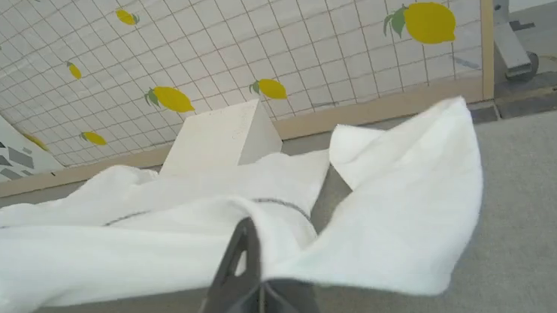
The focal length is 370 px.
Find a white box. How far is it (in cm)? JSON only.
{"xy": [228, 136], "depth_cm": 82.2}
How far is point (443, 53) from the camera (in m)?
0.69
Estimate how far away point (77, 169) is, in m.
1.28
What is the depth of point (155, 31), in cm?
79.0
